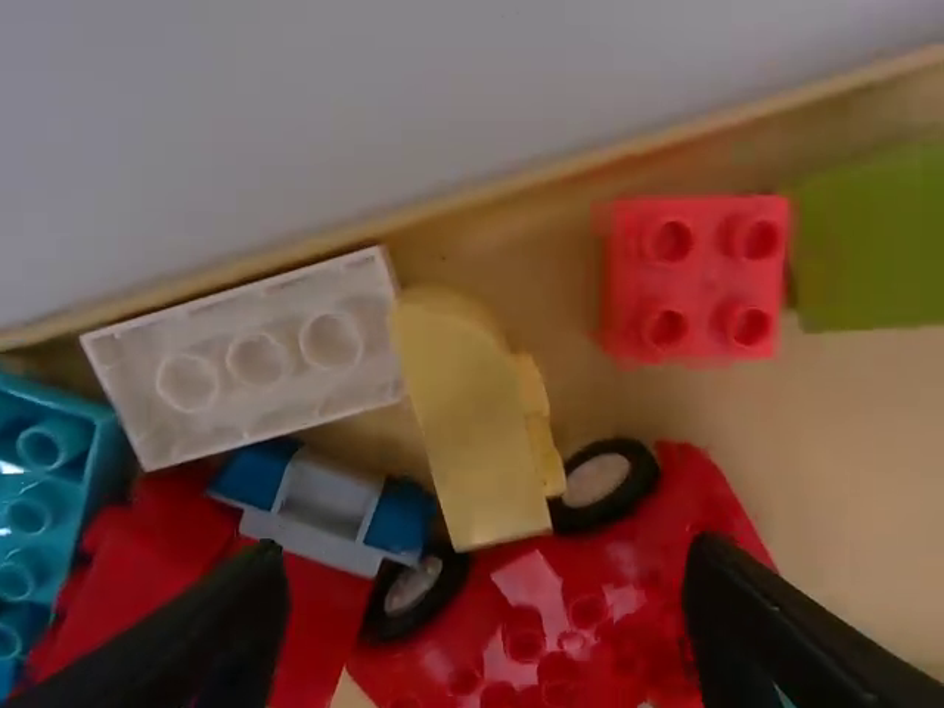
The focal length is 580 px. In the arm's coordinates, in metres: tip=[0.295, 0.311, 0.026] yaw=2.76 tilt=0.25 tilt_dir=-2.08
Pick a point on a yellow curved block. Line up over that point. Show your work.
Yellow curved block: at (468, 421)
Going straight down, the gripper lands at: (484, 516)
Gap right in the image ≈ -0.003 m
Gap up in the image ≈ 0.019 m
Image right, in the arm's axes = (cos(yaw), sin(yaw)) = (cos(2.76), sin(2.76)) = (-0.928, 0.372)
Image up, in the arm's axes = (-sin(yaw), cos(yaw)) = (-0.372, -0.928)
Move = gap right × image right + gap up × image up = -0.003 × (-0.928, 0.372) + 0.019 × (-0.372, -0.928) = (-0.004, -0.019) m
Target = tip + move = (0.295, 0.311) + (-0.004, -0.019) = (0.291, 0.292) m
Length of the move = √((-0.004)² + (-0.019)²) = 0.019 m
Lined up to begin with (within 0.02 m)? 0.019 < 0.02, so yes
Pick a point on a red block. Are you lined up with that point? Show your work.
Red block: at (696, 278)
Going straight down, the gripper lands at: (484, 516)
Gap right in the image ≈ 0.042 m
Gap up in the image ≈ 0.045 m
Image right, in the arm's axes = (cos(yaw), sin(yaw)) = (cos(2.76), sin(2.76)) = (-0.928, 0.372)
Image up, in the arm's axes = (-sin(yaw), cos(yaw)) = (-0.372, -0.928)
Move = gap right × image right + gap up × image up = 0.042 × (-0.928, 0.372) + 0.045 × (-0.372, -0.928) = (-0.056, -0.026) m
Target = tip + move = (0.295, 0.311) + (-0.056, -0.026) = (0.239, 0.285) m
Length of the move = √((-0.056)² + (-0.026)²) = 0.062 m
Lined up (within 0.02 m)? 0.062 ≥ 0.02, so no
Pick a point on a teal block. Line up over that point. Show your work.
Teal block: at (46, 502)
Going straight down, the gripper lands at: (484, 516)
Gap right in the image ≈ -0.092 m
Gap up in the image ≈ 0.000 m
Image right, in the arm's axes = (cos(yaw), sin(yaw)) = (cos(2.76), sin(2.76)) = (-0.928, 0.372)
Image up, in the arm's axes = (-sin(yaw), cos(yaw)) = (-0.372, -0.928)
Move = gap right × image right + gap up × image up = -0.092 × (-0.928, 0.372) + 0.000 × (-0.372, -0.928) = (0.085, -0.034) m
Target = tip + move = (0.295, 0.311) + (0.085, -0.034) = (0.380, 0.277) m
Length of the move = √(0.085² + (-0.034)²) = 0.092 m
Lined up to begin with (within 0.02 m)? 0.092 ≥ 0.02, so no
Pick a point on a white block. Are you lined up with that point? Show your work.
White block: at (250, 356)
Going straight down, the gripper lands at: (484, 516)
Gap right in the image ≈ -0.050 m
Gap up in the image ≈ 0.028 m
Image right, in the arm's axes = (cos(yaw), sin(yaw)) = (cos(2.76), sin(2.76)) = (-0.928, 0.372)
Image up, in the arm's axes = (-sin(yaw), cos(yaw)) = (-0.372, -0.928)
Move = gap right × image right + gap up × image up = -0.050 × (-0.928, 0.372) + 0.028 × (-0.372, -0.928) = (0.036, -0.045) m
Target = tip + move = (0.295, 0.311) + (0.036, -0.045) = (0.331, 0.266) m
Length of the move = √(0.036² + (-0.045)²) = 0.058 m
Lined up (within 0.02 m)? 0.058 ≥ 0.02, so no
